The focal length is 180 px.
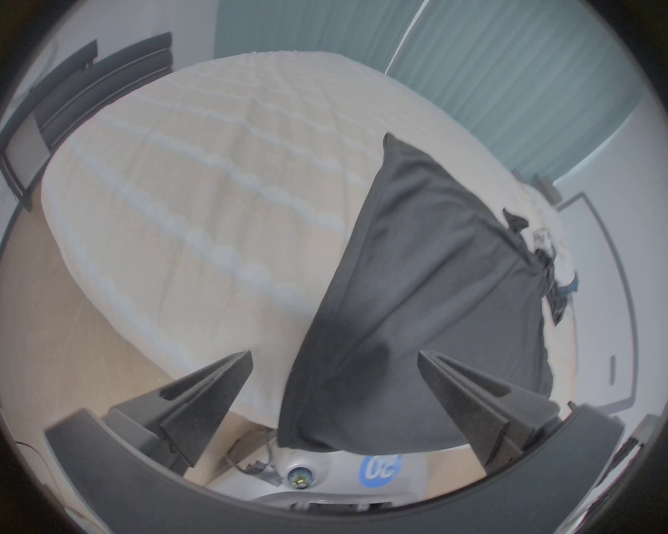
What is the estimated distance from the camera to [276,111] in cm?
20.9

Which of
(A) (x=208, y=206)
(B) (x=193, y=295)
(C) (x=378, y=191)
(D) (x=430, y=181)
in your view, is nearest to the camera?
(B) (x=193, y=295)

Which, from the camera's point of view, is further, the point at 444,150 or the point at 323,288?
the point at 444,150

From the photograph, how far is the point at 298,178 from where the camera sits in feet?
0.57

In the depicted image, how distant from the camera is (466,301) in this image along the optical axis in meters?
0.19

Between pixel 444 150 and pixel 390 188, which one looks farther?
pixel 444 150

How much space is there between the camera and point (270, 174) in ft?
0.54

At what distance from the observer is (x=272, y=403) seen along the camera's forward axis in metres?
0.10

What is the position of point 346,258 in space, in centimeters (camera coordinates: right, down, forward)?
(1.1, -0.7, 15.3)

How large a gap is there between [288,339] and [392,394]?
0.10 meters

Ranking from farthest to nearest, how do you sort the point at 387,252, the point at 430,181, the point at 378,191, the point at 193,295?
1. the point at 430,181
2. the point at 378,191
3. the point at 387,252
4. the point at 193,295

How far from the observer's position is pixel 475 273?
0.21 metres

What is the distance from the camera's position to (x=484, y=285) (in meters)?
0.21

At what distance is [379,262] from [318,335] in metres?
0.08

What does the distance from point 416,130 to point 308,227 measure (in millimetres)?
431

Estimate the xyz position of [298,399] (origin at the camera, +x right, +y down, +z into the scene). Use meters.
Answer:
(-0.023, 0.088, 0.102)

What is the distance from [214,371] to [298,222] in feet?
0.41

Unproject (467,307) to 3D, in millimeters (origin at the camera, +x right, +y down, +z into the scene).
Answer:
(162, 50, 183)

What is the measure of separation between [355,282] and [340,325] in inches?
1.45

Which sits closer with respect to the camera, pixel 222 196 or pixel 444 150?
pixel 222 196

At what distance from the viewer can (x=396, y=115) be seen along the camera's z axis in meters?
0.36

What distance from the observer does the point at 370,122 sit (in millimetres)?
283

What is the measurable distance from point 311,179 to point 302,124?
11.5 cm
